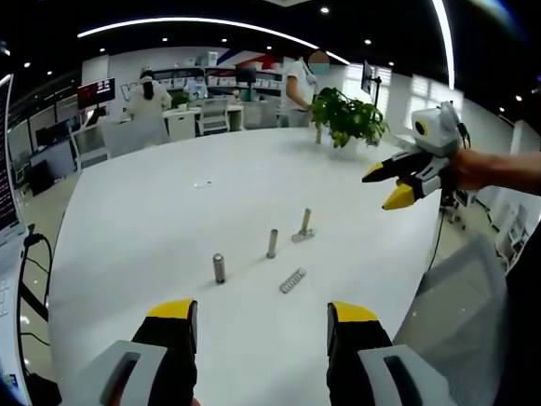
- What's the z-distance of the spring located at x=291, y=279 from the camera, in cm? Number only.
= 29.7
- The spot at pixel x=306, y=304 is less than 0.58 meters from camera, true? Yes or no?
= Yes.
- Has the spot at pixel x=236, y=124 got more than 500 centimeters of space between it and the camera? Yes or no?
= No.
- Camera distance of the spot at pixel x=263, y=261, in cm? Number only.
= 33.1
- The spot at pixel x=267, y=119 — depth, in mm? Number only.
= 3309
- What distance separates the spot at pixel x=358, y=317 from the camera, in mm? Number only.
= 79
